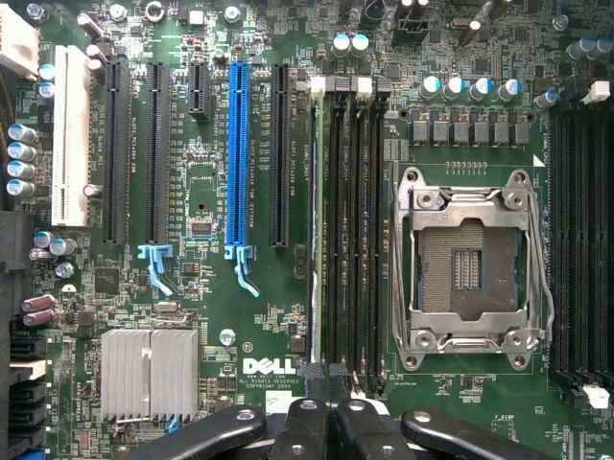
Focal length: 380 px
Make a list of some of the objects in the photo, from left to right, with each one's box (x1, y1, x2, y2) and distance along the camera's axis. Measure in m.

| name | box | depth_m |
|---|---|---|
| green computer motherboard | [12, 0, 614, 460] | 0.188 |
| silver metal heatsink | [101, 330, 199, 421] | 0.182 |

